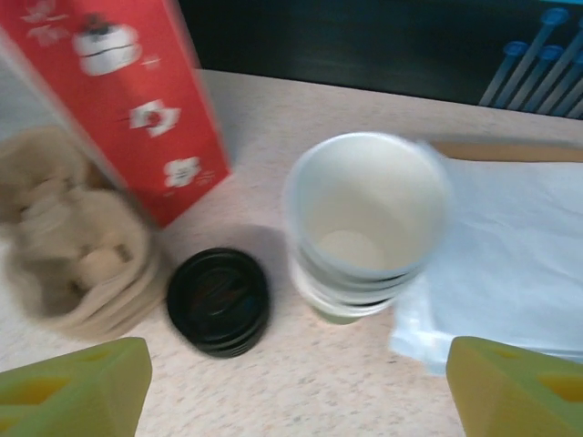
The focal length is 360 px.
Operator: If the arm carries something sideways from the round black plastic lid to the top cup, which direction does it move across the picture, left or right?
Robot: Right
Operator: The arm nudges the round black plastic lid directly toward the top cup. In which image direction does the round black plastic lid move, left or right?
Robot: Right
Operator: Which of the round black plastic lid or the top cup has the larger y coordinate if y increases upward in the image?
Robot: The top cup
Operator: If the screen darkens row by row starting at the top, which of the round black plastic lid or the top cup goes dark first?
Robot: The top cup
